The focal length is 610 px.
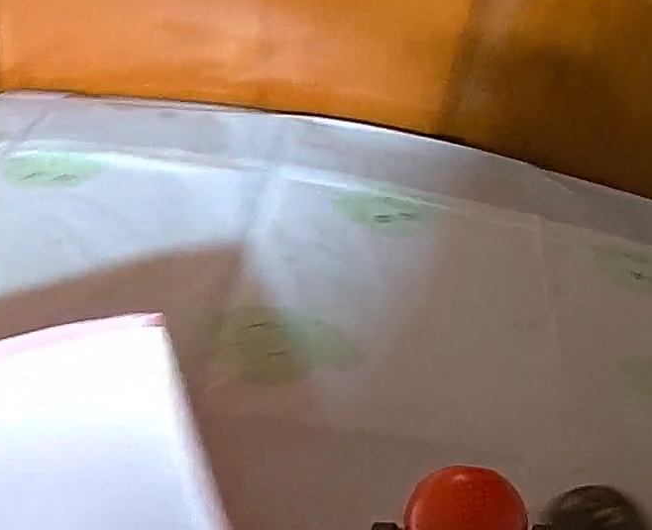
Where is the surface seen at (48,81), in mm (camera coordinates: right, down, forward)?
(-225, -151, 435)

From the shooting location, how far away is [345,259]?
0.31 meters

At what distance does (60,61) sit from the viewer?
424 mm

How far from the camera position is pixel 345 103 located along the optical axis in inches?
17.14

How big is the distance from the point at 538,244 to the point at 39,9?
1.305 feet

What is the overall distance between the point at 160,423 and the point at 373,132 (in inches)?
10.42

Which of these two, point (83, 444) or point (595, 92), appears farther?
point (595, 92)

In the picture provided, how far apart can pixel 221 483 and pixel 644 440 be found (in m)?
0.20

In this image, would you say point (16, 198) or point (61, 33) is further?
point (61, 33)

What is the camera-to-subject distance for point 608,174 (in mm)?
441

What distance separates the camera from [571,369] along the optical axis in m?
0.28

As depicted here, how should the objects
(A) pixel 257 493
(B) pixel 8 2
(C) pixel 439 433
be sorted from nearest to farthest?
(A) pixel 257 493 < (C) pixel 439 433 < (B) pixel 8 2

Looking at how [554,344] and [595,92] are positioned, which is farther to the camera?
[595,92]

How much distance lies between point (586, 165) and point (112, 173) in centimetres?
34.0

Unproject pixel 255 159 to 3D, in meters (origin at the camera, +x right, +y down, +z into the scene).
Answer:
(-0.045, -0.066, 0.373)

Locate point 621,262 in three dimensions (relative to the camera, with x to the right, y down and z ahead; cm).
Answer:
(18.7, -0.6, 35.7)

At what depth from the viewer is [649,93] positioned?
393 mm

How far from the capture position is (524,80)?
1.335 ft

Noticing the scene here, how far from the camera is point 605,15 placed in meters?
0.36

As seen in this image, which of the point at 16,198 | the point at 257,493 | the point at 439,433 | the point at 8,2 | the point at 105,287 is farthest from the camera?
the point at 8,2

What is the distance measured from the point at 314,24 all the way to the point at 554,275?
233mm

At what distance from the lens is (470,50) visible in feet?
1.31

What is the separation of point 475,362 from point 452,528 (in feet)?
0.57
